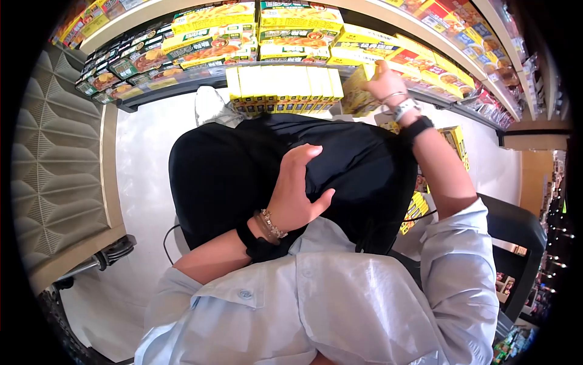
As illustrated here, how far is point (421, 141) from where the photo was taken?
0.230 meters

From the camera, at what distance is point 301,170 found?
0.793 feet

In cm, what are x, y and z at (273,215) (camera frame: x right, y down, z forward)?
(-3.1, 5.0, 26.4)

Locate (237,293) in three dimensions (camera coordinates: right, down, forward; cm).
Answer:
(-6.0, 11.8, 16.3)

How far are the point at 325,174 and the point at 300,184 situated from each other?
15.8 cm

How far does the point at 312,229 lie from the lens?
38.2 centimetres

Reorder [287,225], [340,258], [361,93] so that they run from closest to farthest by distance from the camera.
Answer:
[340,258], [287,225], [361,93]

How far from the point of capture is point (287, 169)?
0.835ft

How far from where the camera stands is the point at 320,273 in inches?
7.85

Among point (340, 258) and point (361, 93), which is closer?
point (340, 258)

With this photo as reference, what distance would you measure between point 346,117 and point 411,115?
30.6 cm

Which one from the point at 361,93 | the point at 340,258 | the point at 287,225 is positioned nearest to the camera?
the point at 340,258

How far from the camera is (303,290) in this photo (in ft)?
0.617

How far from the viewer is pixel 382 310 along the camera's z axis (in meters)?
0.143

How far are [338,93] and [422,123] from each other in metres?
0.203

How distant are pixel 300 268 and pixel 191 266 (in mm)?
172

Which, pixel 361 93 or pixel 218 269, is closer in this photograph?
pixel 218 269

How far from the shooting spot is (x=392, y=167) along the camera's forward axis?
0.315m

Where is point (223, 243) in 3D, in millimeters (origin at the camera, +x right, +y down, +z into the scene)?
(-110, 95, 260)

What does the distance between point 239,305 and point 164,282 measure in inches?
6.11

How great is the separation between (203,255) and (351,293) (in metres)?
0.219

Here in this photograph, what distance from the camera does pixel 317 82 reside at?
1.173 ft
